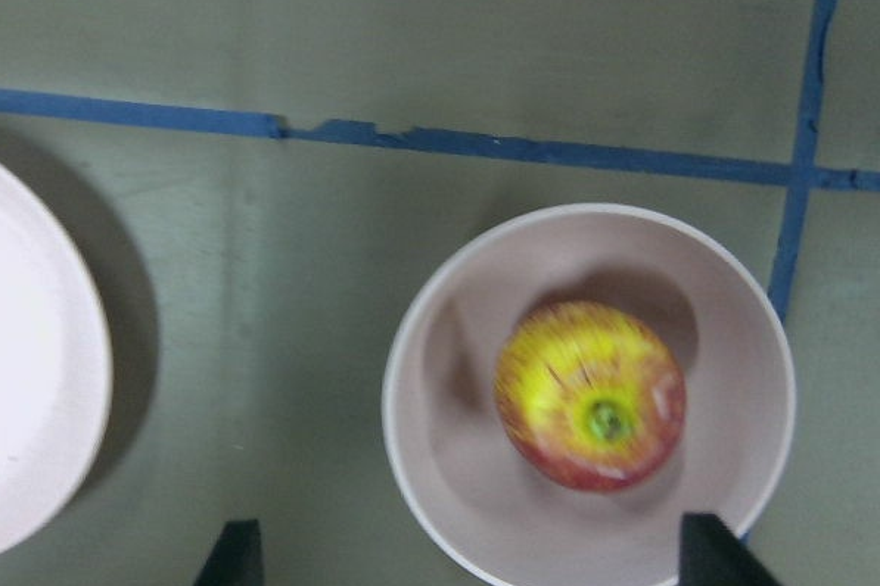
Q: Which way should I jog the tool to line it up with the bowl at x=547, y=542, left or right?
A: right
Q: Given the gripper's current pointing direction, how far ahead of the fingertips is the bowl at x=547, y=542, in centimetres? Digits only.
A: 12.1
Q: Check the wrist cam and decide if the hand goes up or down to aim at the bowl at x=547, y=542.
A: down
